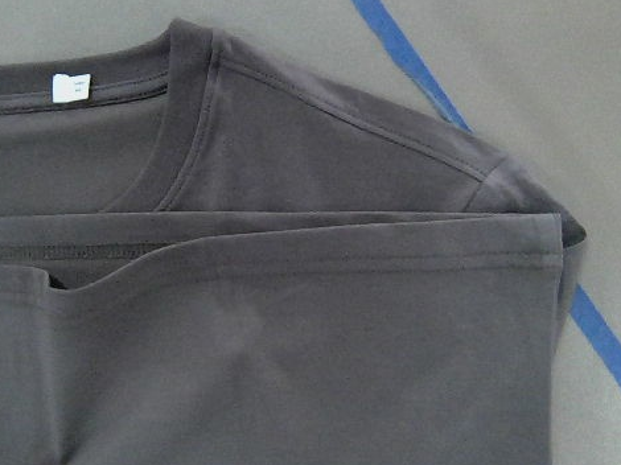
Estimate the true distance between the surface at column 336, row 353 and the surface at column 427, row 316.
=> Looks like 4.4 centimetres.
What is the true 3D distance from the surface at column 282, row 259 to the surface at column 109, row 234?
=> Close to 8.5 centimetres.
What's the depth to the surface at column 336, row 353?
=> Around 28.2 centimetres.
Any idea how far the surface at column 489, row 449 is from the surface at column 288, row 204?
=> They're about 14.1 centimetres apart.
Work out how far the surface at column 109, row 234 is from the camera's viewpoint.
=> That's 28.8 centimetres.
